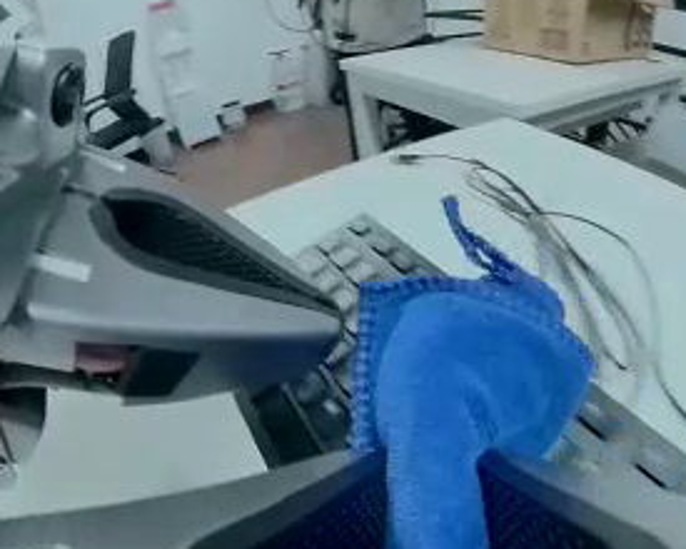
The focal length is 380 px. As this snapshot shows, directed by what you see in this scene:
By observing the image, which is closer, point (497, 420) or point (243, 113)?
point (497, 420)

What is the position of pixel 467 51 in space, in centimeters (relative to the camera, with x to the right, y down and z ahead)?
(29.4, -57.9, 83.9)

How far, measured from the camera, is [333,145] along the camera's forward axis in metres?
2.49

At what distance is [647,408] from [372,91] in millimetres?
856

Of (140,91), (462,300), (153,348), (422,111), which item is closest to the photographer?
(153,348)

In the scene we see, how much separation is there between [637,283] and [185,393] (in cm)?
24.9

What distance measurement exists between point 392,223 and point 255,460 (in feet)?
0.64

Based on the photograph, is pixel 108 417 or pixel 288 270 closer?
pixel 288 270

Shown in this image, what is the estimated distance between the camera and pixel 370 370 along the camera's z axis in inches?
4.69

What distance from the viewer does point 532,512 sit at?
65mm

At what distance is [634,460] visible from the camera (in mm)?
101

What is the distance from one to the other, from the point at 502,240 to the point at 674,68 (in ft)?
3.21

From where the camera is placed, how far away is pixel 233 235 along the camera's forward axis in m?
0.14

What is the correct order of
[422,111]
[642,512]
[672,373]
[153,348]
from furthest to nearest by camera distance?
1. [422,111]
2. [672,373]
3. [153,348]
4. [642,512]

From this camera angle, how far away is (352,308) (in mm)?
197

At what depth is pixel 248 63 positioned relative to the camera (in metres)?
3.00

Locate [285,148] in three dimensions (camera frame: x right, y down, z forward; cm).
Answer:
(-41.9, -86.9, 260.2)

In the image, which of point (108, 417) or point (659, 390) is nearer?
point (659, 390)

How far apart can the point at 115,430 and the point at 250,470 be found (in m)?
0.09

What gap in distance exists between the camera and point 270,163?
244.8cm

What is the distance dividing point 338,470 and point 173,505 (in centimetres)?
3.9

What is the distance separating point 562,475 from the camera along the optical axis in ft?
0.24

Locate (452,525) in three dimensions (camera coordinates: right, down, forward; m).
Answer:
(0.024, 0.063, 0.080)
